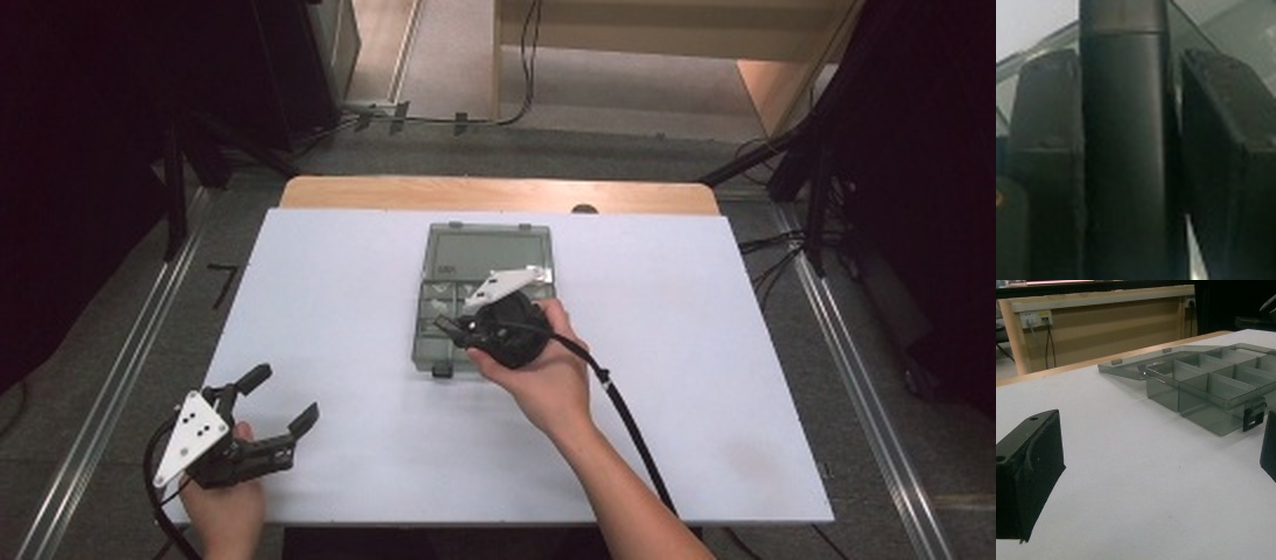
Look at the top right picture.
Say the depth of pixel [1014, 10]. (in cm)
23.9 centimeters
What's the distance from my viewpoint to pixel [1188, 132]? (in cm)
9.5 centimeters
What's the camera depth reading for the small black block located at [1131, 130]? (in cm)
9.4 centimeters
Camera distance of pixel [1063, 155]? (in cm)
8.0 centimeters
